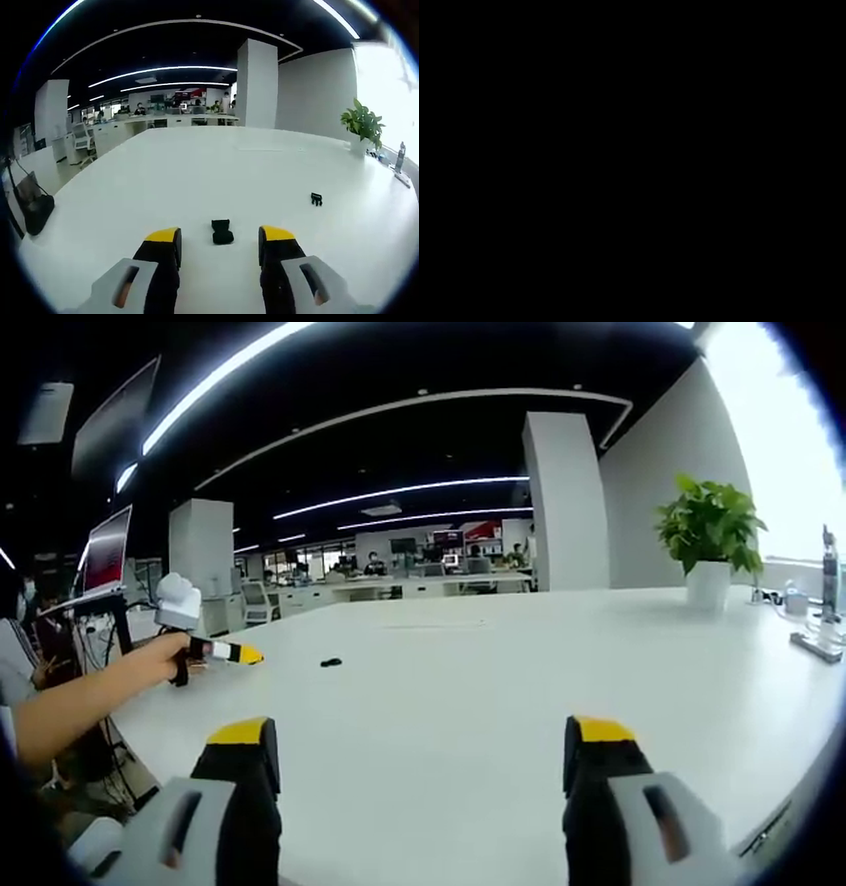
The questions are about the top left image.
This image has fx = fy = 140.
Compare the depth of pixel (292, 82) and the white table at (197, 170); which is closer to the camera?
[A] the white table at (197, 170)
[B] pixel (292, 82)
A
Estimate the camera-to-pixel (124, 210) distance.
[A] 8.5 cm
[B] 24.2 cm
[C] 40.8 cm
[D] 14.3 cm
D
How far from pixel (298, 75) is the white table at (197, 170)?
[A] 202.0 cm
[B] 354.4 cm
B
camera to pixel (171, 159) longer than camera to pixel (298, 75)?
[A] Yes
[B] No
B
